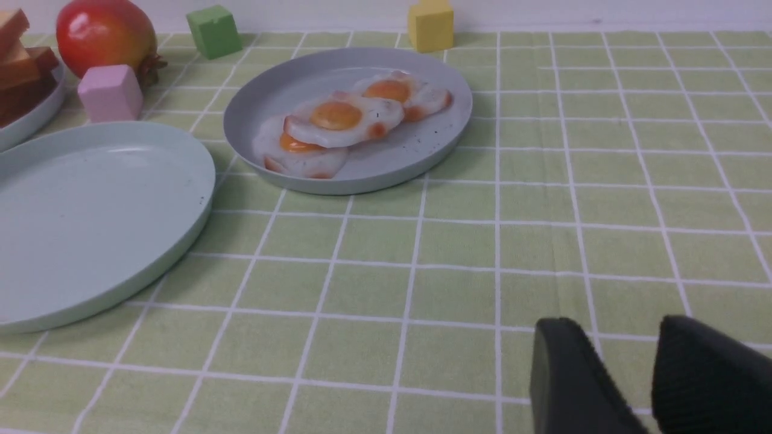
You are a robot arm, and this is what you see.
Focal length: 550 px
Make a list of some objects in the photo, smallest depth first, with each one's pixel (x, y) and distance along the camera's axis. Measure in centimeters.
- white plate: [91, 216], 36.2 cm
- fried egg: [279, 152], 39.1 cm
- gray plate: [409, 150], 39.2 cm
- fried egg: [340, 119], 39.6 cm
- white plate: [16, 132], 42.3 cm
- brown toast: [18, 67], 42.4 cm
- pink block: [110, 93], 42.9 cm
- fried egg: [420, 99], 43.0 cm
- red pomegranate: [90, 34], 43.9 cm
- green block: [214, 31], 51.3 cm

